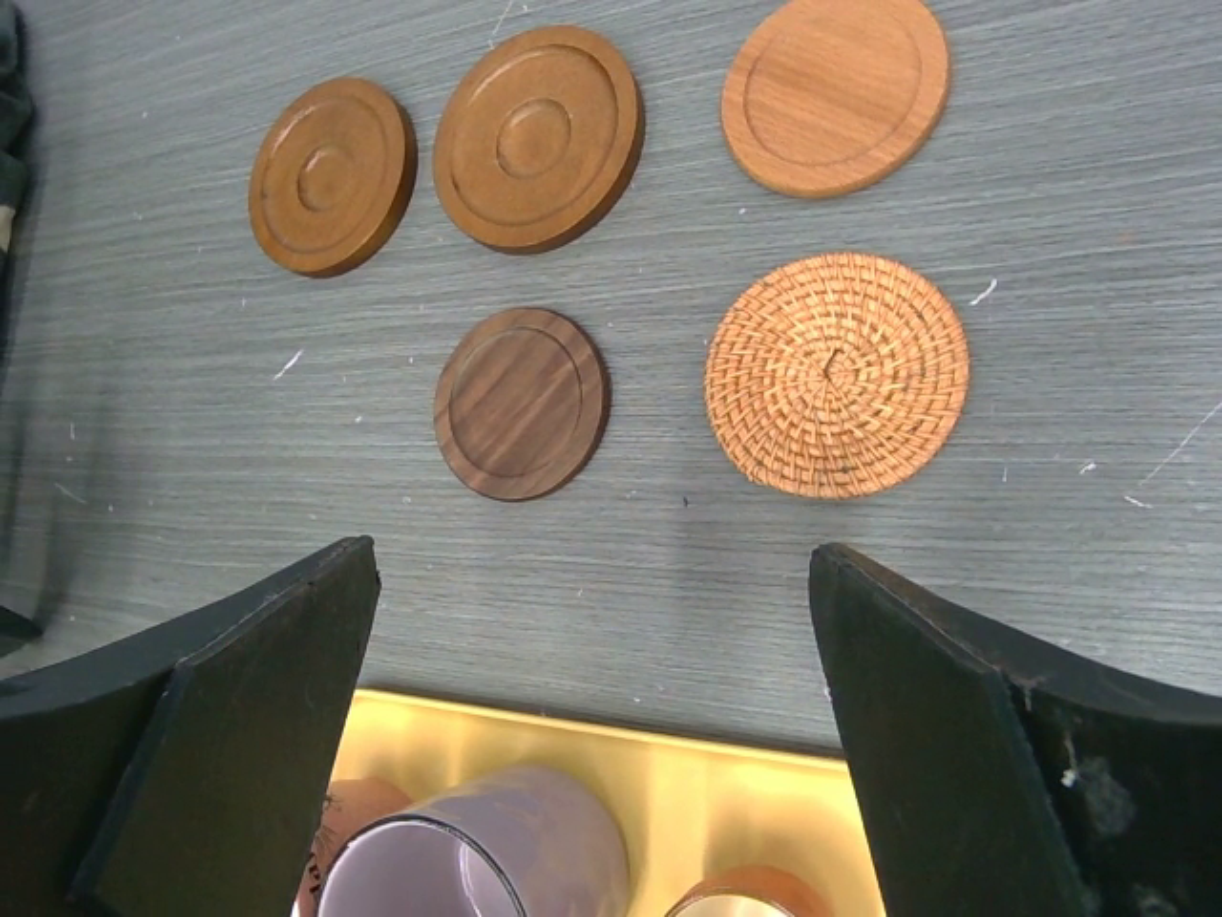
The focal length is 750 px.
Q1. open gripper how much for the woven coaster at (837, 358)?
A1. 9.8 centimetres

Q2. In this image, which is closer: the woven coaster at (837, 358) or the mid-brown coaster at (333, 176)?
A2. the woven coaster

